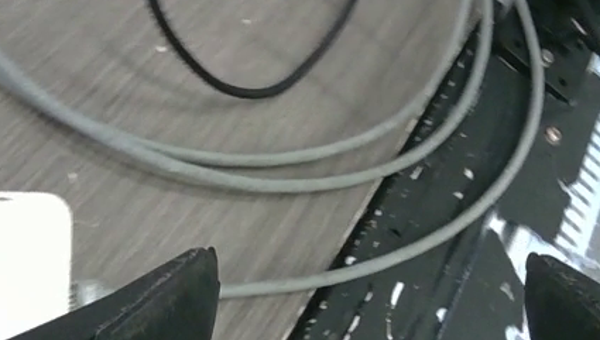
| the point at (44,89) depth from viewpoint (millimeters) | 283 |
| camera depth of the point at (65,217) (millimeters) | 245 |
| Distance (the point at (576,168), the point at (43,217)) (millimeters) | 302 |
